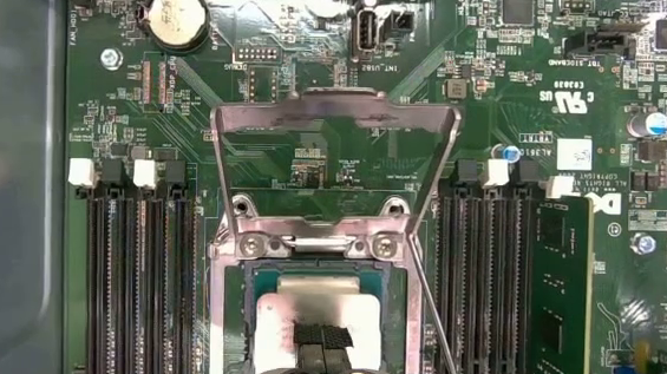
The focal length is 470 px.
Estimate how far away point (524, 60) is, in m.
0.173
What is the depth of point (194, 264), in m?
0.168
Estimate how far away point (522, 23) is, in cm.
17.2
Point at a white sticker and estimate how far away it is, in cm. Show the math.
Location: (574, 151)
Edges: (556, 155), (592, 155)
Apparent size = 592 − 556 = 36 px
Real size ≈ 1.4 cm
Depth = focal length × real size ÷ apparent size = 470 × 1.4 ÷ 36 = 18.3 cm
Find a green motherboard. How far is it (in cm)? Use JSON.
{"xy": [535, 90], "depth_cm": 17.3}
